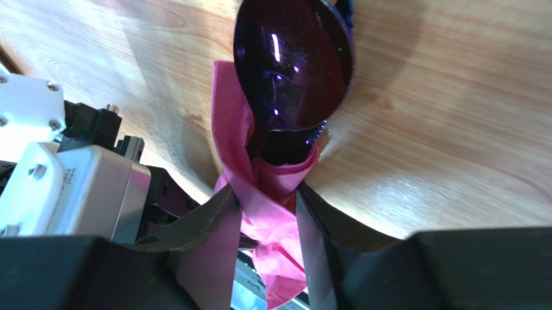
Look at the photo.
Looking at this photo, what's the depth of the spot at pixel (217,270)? Approximately 3.2 inches
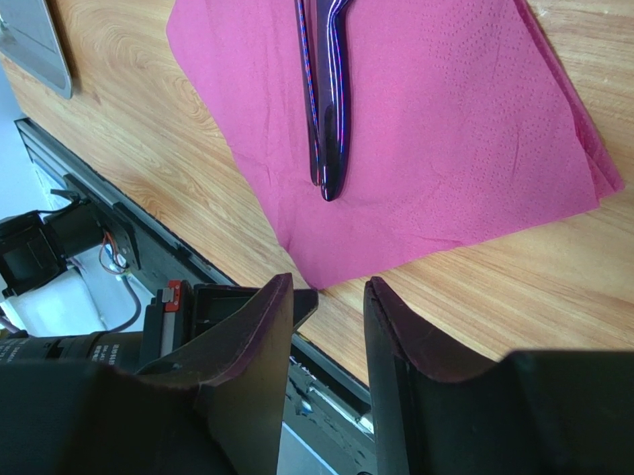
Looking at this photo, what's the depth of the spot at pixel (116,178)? Approximately 20.1 inches
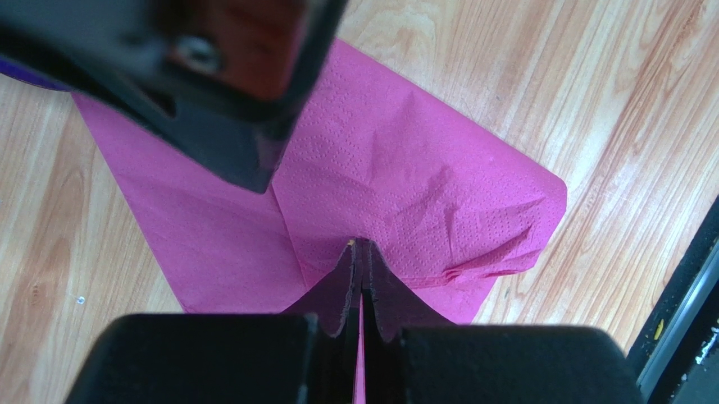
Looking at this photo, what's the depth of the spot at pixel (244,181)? Approximately 3.9 inches
